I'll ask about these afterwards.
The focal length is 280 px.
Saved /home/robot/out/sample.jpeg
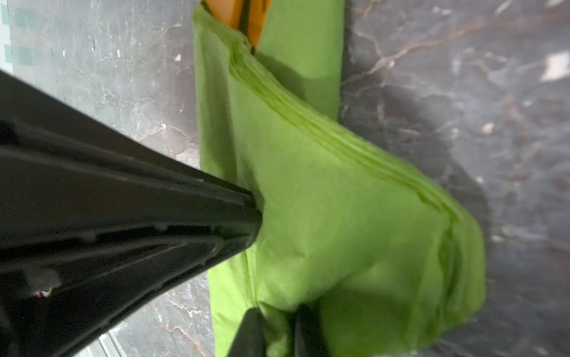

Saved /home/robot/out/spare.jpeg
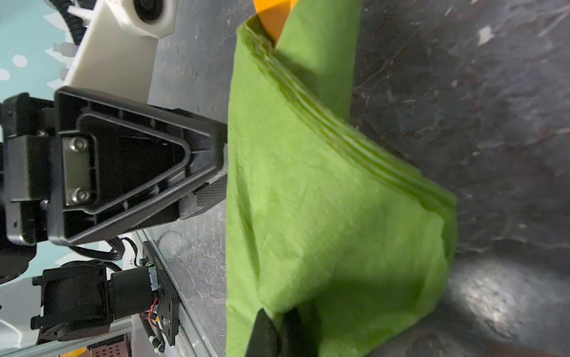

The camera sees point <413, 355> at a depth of 4.3 inches.
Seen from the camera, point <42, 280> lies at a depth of 13.4 inches.
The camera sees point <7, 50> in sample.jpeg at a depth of 18.7 inches.
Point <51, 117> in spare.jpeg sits 5.2 inches from the camera.
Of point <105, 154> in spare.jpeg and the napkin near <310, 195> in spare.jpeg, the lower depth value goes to the napkin near <310, 195> in spare.jpeg.
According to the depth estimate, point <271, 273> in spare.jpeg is 3.4 inches from the camera.
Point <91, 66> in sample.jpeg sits 8.1 inches from the camera.
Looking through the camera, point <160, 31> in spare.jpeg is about 6.5 inches away.
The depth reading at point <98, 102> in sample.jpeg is 8.0 inches.
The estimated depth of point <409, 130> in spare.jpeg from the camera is 4.1 inches.
